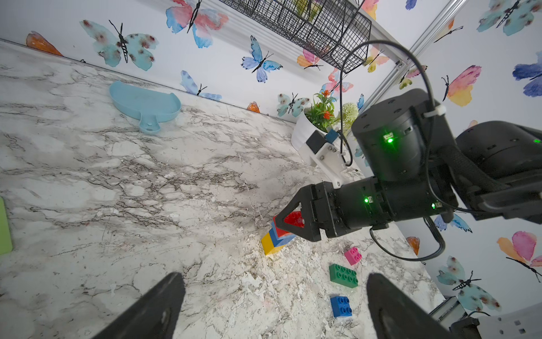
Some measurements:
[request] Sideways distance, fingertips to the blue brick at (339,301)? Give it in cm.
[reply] It comes to 13.3 cm to the right.
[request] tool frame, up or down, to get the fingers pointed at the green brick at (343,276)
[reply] The gripper should go down.
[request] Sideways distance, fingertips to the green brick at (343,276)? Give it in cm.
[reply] It comes to 15.6 cm to the right.
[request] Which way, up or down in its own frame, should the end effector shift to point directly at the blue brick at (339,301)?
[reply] The gripper should go down.
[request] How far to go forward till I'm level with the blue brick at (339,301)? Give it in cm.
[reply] The blue brick at (339,301): 16.7 cm.
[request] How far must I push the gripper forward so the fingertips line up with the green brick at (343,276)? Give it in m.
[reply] The green brick at (343,276) is 0.217 m ahead.
